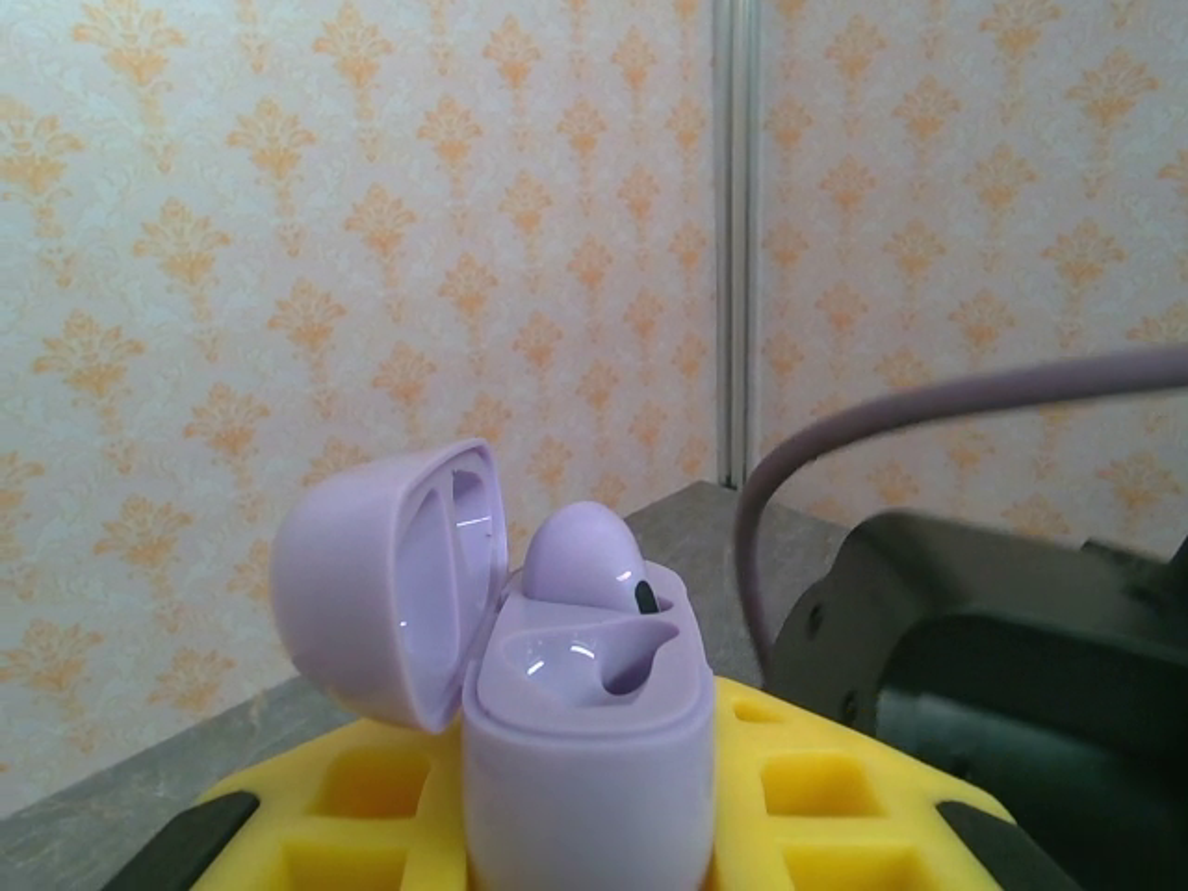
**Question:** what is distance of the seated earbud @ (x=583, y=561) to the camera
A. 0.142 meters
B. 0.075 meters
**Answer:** B

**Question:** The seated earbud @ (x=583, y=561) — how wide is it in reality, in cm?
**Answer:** 1.2 centimeters.

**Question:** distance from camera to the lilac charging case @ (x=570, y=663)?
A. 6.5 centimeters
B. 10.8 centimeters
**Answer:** A

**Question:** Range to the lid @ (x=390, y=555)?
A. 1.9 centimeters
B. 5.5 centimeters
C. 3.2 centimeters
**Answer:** B

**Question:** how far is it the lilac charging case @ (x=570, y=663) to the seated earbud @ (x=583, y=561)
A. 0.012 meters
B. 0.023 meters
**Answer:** A

